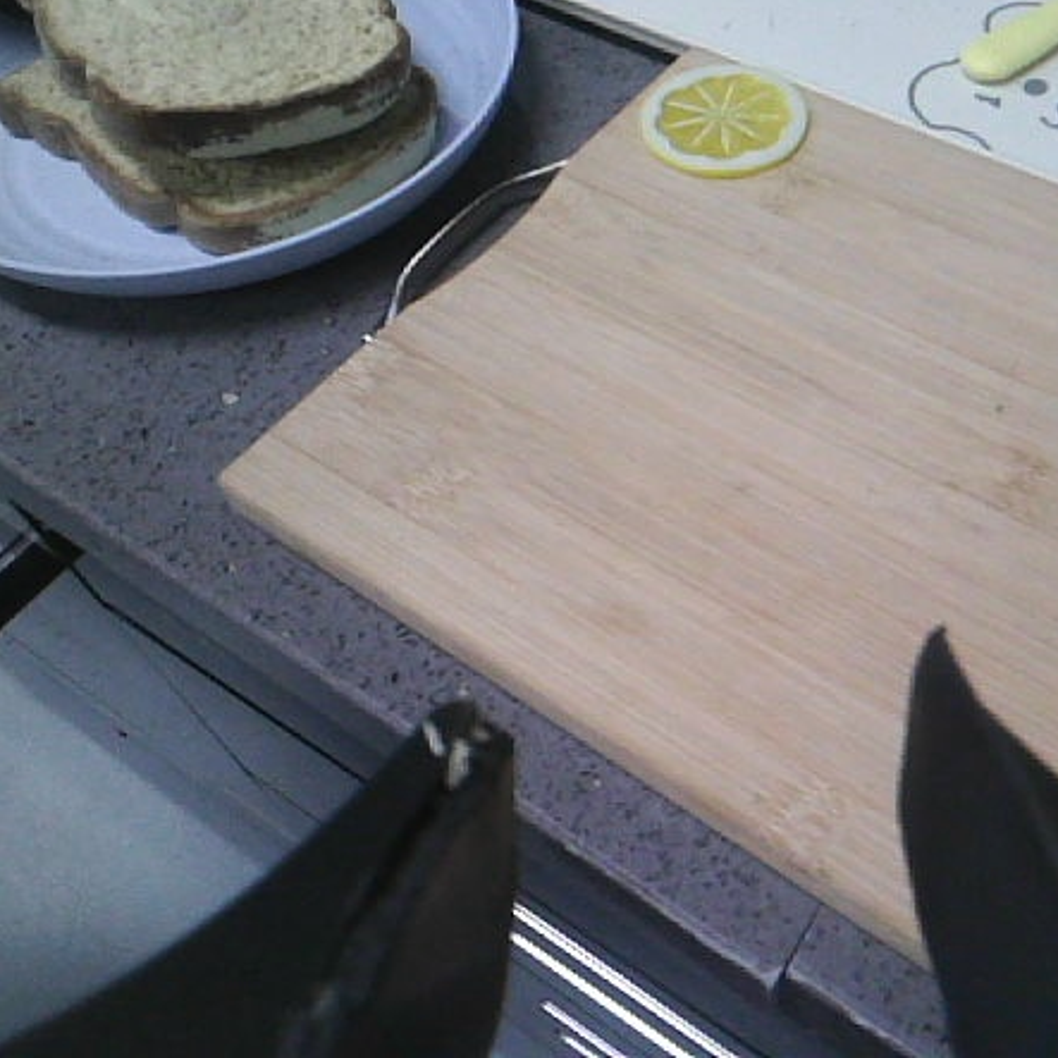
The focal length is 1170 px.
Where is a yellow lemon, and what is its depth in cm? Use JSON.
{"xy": [722, 120], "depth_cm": 41.0}
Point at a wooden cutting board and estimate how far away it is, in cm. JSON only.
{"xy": [717, 438], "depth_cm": 33.3}
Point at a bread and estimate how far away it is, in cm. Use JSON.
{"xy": [218, 32], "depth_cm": 38.5}
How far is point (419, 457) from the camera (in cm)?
33.1
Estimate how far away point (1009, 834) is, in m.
0.085
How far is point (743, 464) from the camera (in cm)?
32.7
